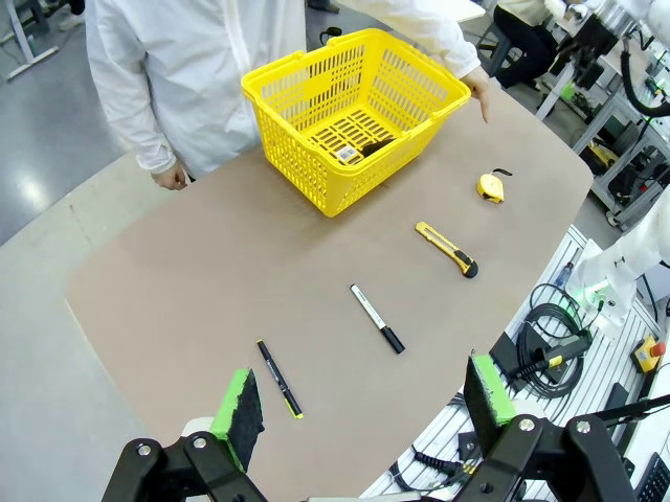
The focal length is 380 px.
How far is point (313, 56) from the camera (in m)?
0.61
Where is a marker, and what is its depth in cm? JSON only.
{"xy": [387, 332], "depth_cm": 60.6}
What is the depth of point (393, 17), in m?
0.59
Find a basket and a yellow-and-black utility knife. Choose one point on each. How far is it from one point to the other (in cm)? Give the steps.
Basket: pixel (331, 101), depth ≈ 74.7 cm
Yellow-and-black utility knife: pixel (466, 264), depth ≈ 68.3 cm
Difference across the image ≈ 43.0 cm
Depth difference = 74.7 - 68.3 = 6.4 cm
Total distance = √(difference across the image² + depth difference²) = √(43.0² + 6.4²) = 43.5 cm
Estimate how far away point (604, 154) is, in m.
2.19
